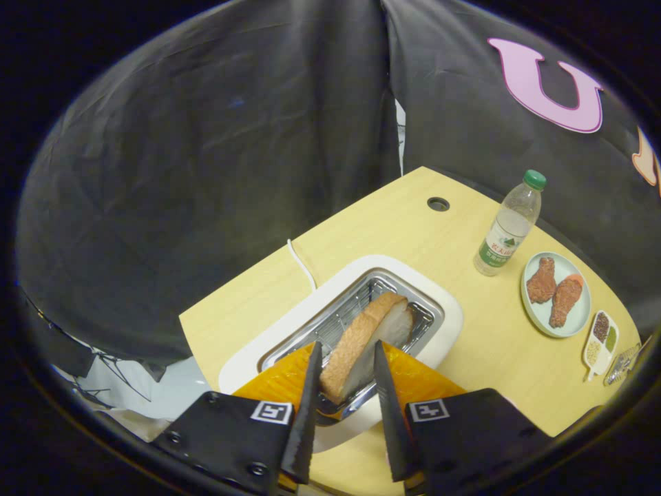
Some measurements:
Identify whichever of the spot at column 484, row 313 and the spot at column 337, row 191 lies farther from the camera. the spot at column 337, row 191
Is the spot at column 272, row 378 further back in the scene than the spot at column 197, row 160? no
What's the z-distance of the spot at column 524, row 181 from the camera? approx. 21 cm
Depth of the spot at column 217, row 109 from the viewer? approx. 34 cm
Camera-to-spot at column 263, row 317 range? approx. 35 cm
